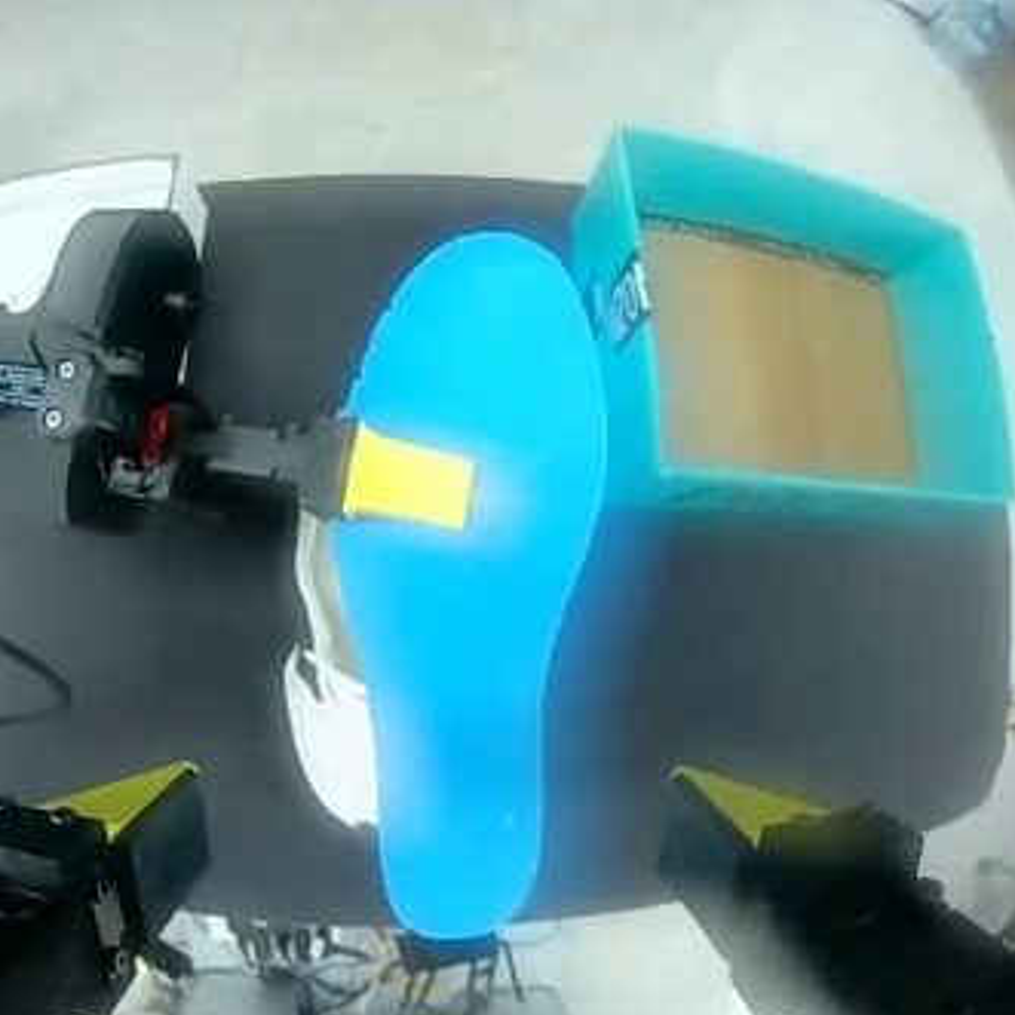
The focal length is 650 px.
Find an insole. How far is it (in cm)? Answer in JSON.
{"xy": [479, 369], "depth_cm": 20.6}
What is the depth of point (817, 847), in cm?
7.0
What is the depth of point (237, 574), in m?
0.53
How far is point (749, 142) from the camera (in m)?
1.44
